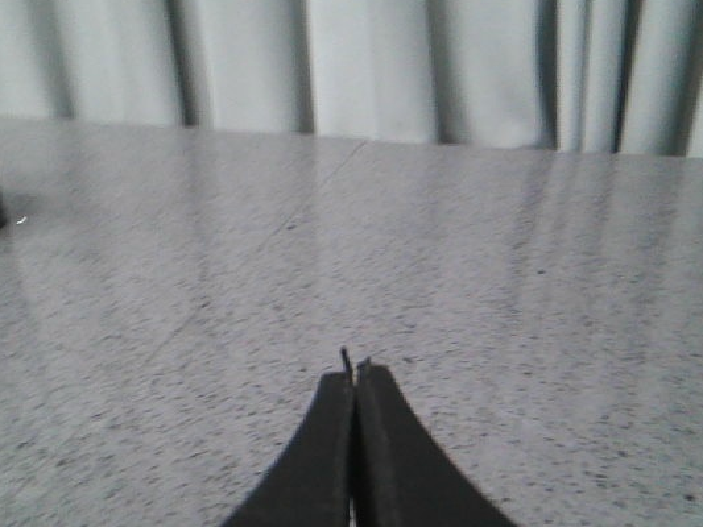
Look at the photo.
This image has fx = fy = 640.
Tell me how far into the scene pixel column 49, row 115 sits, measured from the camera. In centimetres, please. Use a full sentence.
The camera sees pixel column 49, row 115 at a depth of 77.4 centimeters.
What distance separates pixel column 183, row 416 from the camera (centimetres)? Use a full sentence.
In this image, the depth of pixel column 183, row 416 is roughly 27.9 centimeters.
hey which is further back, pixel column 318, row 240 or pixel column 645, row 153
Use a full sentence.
As for pixel column 318, row 240 and pixel column 645, row 153, the farther away is pixel column 645, row 153.
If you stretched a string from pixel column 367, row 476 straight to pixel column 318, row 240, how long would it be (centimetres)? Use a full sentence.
The Euclidean distance from pixel column 367, row 476 to pixel column 318, row 240 measures 35.3 centimeters.
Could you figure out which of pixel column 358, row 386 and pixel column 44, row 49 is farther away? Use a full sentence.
Ranking pixel column 358, row 386 and pixel column 44, row 49 by depth, the farther comes out as pixel column 44, row 49.
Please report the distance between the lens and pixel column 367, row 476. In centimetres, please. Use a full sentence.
The camera's distance to pixel column 367, row 476 comes out to 8.6 centimeters.
